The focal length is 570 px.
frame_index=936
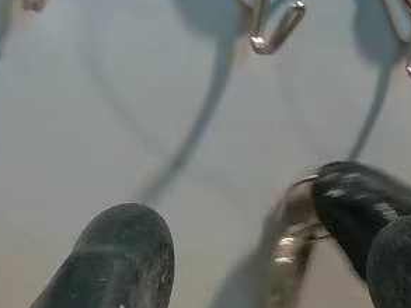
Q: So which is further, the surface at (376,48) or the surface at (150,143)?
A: surface at (376,48)
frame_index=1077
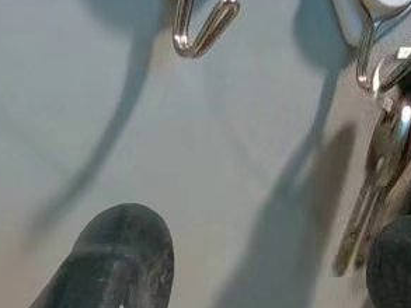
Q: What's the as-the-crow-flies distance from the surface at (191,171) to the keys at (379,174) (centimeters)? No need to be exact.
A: 6
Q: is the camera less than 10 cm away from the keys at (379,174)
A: No
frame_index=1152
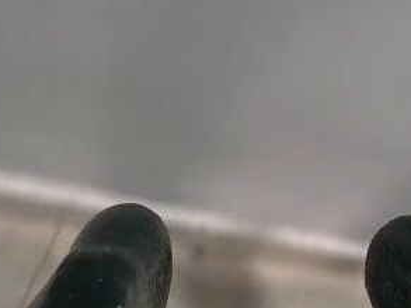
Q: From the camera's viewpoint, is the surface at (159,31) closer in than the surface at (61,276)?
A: No
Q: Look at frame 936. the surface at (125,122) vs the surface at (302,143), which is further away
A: surface at (302,143)
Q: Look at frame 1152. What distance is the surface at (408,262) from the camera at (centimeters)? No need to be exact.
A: 9
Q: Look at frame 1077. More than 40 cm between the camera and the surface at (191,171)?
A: No
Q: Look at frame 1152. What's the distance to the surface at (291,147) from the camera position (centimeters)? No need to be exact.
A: 44
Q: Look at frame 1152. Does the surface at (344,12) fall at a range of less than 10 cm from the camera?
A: No
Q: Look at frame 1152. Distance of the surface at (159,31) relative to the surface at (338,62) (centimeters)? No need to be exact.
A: 11
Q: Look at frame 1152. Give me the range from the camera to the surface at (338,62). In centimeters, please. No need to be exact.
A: 34
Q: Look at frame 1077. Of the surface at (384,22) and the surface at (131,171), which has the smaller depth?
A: surface at (131,171)
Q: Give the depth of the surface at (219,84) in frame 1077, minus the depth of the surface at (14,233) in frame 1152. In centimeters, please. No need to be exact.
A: -51
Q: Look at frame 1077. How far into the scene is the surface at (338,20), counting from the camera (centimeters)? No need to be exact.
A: 17
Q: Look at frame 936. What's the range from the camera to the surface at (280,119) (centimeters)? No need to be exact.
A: 18
